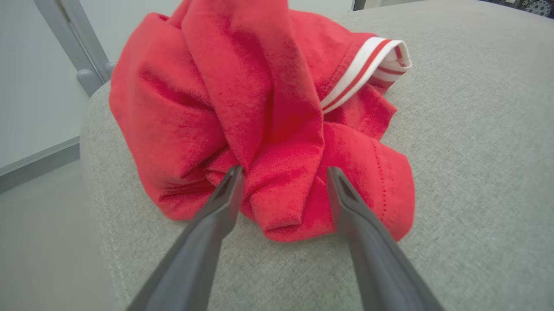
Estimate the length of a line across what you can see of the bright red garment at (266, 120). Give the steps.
Physical size ≈ 16.7 cm
Opposite edges: (117, 120), (389, 120)
Size in the image = 389 - 117 = 272 px
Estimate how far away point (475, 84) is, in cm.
19.5
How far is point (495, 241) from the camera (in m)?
0.10
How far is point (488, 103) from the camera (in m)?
0.17
